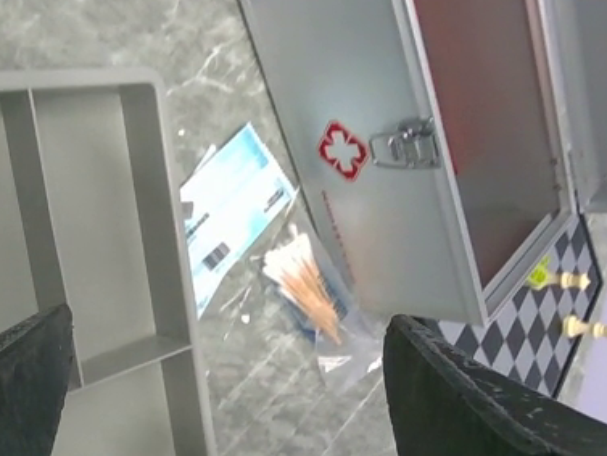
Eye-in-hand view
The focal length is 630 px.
Prompt: Assess if pixel (x=520, y=203) is at a larger distance from the camera than pixel (x=487, y=431). Yes or no?
Response: yes

Prompt: Assess if pixel (x=311, y=95) is at a larger distance from the camera than pixel (x=441, y=447). Yes or no?
Response: yes

Prompt: Assess if pixel (x=34, y=44) is at a larger distance from the camera than pixel (x=398, y=121). Yes or no?
Response: no

Prompt: Report the depth value at pixel (x=308, y=326). Give it in cm.
Response: 45.5

Prompt: Any idea how far pixel (x=487, y=431) is from pixel (x=308, y=326) in cm?
Response: 37.3

Prompt: Based on this photo, what's the distance between pixel (x=34, y=44) and pixel (x=520, y=203) in cm?
Response: 37.9

Prompt: I want to know how far pixel (x=398, y=121) is from pixel (x=441, y=447). Give it in cm.
Response: 28.2

